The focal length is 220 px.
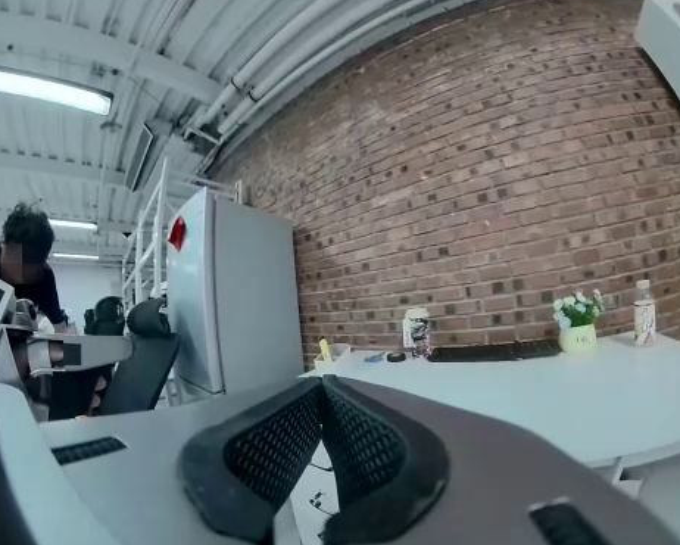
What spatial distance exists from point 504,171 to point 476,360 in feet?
2.31

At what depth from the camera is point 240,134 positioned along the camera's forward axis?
5.898 ft

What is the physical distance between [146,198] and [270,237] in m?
2.89

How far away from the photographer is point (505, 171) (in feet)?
2.36

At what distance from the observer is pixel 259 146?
5.267ft

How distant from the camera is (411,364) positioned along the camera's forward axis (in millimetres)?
748

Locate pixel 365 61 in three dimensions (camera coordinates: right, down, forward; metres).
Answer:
(0.184, -1.310, 1.063)

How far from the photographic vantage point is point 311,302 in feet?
4.05

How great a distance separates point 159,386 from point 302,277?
34.84 inches

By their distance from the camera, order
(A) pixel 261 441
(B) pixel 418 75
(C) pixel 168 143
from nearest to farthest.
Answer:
(A) pixel 261 441 < (B) pixel 418 75 < (C) pixel 168 143

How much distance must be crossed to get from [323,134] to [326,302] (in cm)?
101.2

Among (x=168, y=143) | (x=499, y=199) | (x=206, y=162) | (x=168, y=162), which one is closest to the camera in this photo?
(x=499, y=199)

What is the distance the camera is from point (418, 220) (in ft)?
3.02

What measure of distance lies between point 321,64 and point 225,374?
192.2 cm

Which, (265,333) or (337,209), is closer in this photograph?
(265,333)

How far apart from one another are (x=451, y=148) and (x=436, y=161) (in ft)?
0.29

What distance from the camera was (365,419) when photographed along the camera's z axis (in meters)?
0.07

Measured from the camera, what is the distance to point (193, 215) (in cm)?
83.5

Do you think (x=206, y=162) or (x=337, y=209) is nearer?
(x=337, y=209)

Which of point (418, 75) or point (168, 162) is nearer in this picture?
point (418, 75)

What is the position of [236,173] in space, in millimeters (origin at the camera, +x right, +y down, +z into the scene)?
(-943, -913, 1799)

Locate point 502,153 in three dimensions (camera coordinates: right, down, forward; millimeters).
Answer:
(655, -463, 719)

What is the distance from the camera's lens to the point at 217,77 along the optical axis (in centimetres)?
132.6
